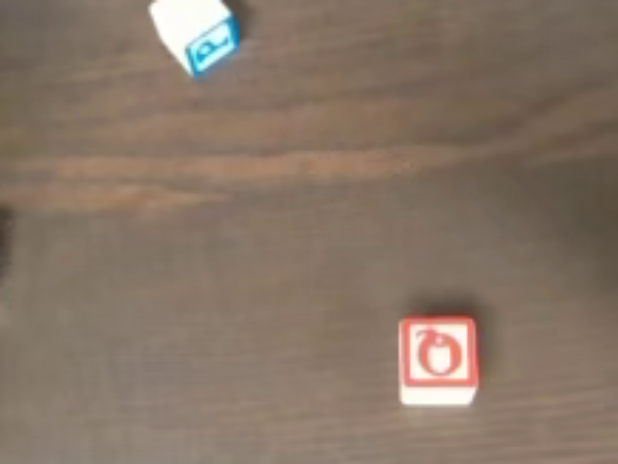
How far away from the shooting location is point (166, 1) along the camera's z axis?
1.496 feet

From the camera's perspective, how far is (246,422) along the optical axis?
0.405 m

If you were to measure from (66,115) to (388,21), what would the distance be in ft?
0.561

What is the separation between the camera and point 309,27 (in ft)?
1.576

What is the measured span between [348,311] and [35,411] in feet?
0.495

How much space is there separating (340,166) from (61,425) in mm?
178

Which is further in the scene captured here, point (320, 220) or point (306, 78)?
point (306, 78)

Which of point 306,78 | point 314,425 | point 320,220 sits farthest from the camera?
point 306,78

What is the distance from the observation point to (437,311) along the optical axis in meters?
0.418

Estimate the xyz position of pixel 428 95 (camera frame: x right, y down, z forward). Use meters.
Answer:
(0.057, -0.066, 0.459)

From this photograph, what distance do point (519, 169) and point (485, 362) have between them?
9.4 centimetres

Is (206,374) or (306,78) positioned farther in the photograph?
(306,78)

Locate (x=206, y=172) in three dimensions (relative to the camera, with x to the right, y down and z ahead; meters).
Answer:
(-0.051, -0.029, 0.454)

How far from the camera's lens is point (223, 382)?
1.354ft

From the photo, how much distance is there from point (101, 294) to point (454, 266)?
0.541ft

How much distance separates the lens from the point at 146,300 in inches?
16.95

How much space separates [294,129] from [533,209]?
119mm

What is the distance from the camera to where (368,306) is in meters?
0.421

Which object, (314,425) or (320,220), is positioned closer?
(314,425)

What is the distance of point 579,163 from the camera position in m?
0.439

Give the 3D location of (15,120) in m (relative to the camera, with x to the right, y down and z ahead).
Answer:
(-0.153, -0.058, 0.473)

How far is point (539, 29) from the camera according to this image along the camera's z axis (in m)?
0.467

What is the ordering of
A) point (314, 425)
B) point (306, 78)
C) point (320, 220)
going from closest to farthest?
point (314, 425) → point (320, 220) → point (306, 78)
